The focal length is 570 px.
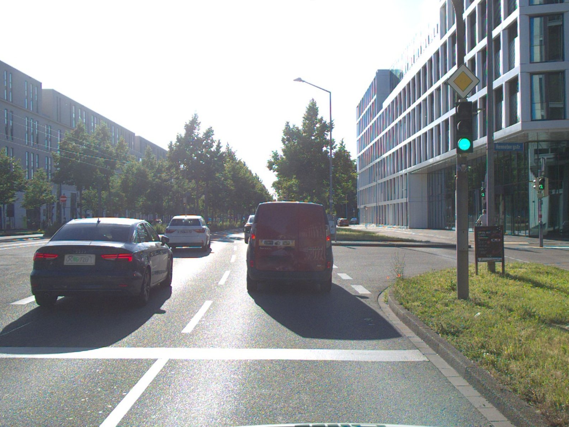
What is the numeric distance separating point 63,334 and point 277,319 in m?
2.91

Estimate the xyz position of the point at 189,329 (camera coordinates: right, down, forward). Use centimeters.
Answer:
(-124, 146, 763)

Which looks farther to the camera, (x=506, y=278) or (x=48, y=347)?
(x=506, y=278)

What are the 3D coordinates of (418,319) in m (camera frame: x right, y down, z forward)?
(1.84, 1.38, 7.84)

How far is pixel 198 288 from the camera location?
1215 centimetres

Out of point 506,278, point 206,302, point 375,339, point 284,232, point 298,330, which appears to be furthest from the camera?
point 506,278

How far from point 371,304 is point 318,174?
42840 millimetres

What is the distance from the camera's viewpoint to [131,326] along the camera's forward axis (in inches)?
318

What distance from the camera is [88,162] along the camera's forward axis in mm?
54224

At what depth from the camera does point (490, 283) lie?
37.2 ft

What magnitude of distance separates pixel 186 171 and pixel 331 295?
45674 millimetres

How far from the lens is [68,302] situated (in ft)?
33.4

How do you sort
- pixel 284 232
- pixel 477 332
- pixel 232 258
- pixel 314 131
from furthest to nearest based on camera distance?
pixel 314 131 > pixel 232 258 > pixel 284 232 > pixel 477 332

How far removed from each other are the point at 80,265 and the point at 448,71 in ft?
21.2

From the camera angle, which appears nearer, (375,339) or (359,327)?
(375,339)

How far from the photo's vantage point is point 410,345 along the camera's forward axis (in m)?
6.80

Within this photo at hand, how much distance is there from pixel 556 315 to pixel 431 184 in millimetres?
63494

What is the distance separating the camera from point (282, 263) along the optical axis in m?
11.0

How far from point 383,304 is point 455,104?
43.4 meters

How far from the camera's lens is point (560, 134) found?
36762 millimetres

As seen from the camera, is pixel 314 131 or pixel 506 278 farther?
pixel 314 131

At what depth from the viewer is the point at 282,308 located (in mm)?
9477

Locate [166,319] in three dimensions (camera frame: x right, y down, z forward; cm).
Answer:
(-172, 148, 848)
